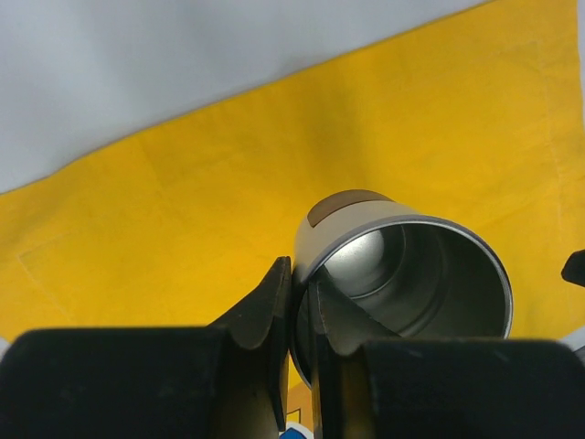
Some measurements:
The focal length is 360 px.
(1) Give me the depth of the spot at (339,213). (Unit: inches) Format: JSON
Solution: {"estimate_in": 6}
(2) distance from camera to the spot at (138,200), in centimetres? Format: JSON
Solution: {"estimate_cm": 27}
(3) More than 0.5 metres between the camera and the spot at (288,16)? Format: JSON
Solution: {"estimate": false}
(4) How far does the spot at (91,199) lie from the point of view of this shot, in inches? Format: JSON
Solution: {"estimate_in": 10}
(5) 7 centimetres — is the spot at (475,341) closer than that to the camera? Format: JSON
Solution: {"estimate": true}
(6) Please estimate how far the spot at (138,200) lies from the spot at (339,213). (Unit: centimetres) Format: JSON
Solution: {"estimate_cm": 18}
